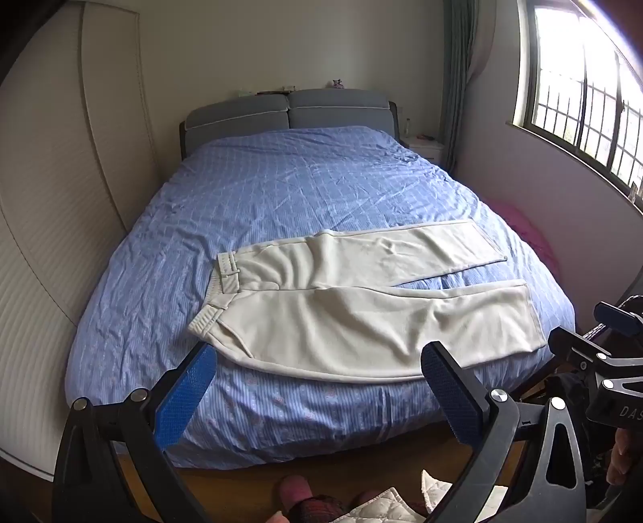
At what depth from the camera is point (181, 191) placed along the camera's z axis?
1114 millimetres

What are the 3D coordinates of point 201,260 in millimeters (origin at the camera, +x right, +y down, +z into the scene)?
(-356, -36, 695)

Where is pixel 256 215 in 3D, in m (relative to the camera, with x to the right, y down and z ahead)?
(-0.223, -0.206, 0.854)

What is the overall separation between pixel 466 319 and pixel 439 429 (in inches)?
23.57

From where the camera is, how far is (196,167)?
54.10 inches

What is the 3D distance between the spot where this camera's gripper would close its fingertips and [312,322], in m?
0.409

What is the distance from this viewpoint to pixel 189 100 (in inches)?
64.56

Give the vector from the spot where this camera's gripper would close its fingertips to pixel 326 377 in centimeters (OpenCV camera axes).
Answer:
(1.5, 16.8, 32.1)

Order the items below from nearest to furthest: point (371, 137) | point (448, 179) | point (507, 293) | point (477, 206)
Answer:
1. point (507, 293)
2. point (477, 206)
3. point (448, 179)
4. point (371, 137)

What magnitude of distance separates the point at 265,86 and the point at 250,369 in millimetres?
2258

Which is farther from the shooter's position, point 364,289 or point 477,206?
point 477,206

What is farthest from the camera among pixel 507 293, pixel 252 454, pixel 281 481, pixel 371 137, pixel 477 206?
pixel 371 137

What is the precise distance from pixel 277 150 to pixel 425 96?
1742 mm

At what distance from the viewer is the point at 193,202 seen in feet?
3.232

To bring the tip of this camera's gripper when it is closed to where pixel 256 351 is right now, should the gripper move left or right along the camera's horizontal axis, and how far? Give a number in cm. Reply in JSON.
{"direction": "left", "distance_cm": 12.8}

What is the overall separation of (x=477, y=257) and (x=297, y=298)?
22.89 inches

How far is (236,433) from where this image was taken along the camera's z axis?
15.70 inches

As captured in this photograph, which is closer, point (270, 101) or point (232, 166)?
point (232, 166)

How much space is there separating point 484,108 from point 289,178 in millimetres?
1858

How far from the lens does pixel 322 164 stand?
1.230 meters

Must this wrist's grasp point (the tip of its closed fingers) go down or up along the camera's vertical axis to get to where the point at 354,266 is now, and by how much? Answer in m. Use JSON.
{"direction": "up", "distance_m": 0.051}

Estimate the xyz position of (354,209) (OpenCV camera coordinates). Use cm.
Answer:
(13.2, -23.0, 87.1)

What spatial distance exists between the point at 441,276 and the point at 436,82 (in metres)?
2.386

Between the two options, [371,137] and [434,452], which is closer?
[434,452]

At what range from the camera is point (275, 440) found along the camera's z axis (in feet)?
1.350

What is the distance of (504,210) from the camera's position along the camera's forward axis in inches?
56.41

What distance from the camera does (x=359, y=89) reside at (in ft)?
5.751
